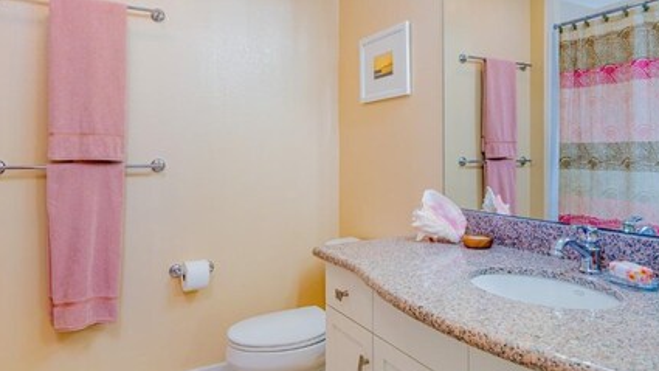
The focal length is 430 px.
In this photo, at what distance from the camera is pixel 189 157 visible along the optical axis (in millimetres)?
2142

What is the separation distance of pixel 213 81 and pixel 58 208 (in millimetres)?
874

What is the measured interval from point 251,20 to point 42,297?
5.21ft

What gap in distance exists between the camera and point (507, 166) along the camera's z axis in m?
1.55

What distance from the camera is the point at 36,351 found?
1.94 metres

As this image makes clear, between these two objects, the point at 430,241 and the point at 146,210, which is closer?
the point at 430,241

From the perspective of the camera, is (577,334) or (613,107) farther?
(613,107)

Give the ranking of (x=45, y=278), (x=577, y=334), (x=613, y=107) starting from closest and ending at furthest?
1. (x=577, y=334)
2. (x=613, y=107)
3. (x=45, y=278)

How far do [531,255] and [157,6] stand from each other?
195cm

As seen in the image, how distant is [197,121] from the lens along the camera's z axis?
2.14m

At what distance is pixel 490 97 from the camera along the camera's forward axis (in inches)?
62.5

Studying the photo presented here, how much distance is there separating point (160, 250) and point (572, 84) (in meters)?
1.88

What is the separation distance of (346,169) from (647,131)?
1543 millimetres

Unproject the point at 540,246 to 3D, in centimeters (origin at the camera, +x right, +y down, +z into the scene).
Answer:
(70, 20, 138)

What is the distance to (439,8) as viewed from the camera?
1731 mm

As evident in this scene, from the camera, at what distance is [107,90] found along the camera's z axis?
74.2 inches

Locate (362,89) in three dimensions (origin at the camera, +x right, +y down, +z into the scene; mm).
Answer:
(180, -520, 2249)

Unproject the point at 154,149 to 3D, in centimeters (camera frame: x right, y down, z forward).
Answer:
(-82, -18, 207)

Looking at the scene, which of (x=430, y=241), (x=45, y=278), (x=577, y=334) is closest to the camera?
(x=577, y=334)

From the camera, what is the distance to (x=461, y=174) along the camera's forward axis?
1.71 metres

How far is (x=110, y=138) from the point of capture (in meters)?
1.89

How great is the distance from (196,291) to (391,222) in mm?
1015
